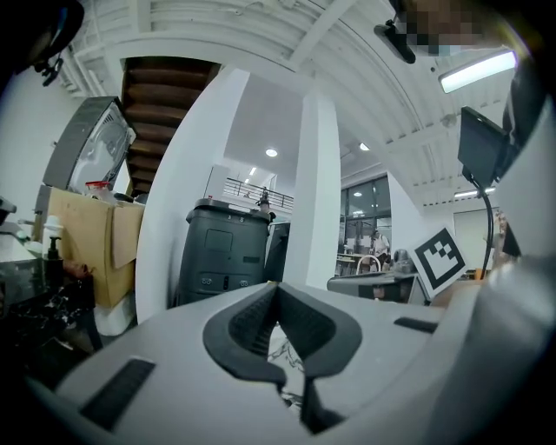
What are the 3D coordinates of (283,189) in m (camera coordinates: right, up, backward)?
(0.423, 1.714, -7.378)

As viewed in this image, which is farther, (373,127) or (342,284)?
(373,127)

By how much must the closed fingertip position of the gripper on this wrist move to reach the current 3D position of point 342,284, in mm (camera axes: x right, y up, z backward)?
(80, -33, -42)

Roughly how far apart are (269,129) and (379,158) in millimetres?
4256

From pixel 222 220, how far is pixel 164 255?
0.46m

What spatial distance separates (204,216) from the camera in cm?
73.3

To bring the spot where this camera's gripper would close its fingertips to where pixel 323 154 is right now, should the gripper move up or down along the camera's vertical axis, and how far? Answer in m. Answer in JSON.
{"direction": "up", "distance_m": 0.467}

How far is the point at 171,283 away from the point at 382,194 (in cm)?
724.4

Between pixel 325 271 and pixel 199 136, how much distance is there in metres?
1.27

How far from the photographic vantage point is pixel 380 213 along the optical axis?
4996 mm

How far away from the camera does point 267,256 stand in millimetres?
1280

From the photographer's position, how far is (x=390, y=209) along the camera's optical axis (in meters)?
4.58

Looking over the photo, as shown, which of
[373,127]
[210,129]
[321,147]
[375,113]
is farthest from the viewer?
[373,127]

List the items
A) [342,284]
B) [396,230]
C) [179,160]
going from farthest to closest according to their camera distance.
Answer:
[396,230] > [179,160] > [342,284]

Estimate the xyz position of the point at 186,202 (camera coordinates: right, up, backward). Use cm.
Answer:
(-77.9, 15.4, -100.4)

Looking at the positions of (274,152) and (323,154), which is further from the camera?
(274,152)

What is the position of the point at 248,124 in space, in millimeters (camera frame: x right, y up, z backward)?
(-1084, 3666, -4348)

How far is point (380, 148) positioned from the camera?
151.5cm

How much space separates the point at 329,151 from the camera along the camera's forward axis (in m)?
0.78

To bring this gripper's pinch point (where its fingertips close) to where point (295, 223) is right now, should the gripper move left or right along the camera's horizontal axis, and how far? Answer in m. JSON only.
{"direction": "right", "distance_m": 0.114}

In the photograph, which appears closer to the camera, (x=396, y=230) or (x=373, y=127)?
(x=373, y=127)

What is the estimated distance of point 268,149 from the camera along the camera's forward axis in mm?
5644

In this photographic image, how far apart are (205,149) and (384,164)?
2.71 m

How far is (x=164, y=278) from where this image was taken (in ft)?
2.25

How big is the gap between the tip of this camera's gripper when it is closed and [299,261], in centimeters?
62.8

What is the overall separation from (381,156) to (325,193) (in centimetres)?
192.1

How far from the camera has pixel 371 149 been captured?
1585 mm
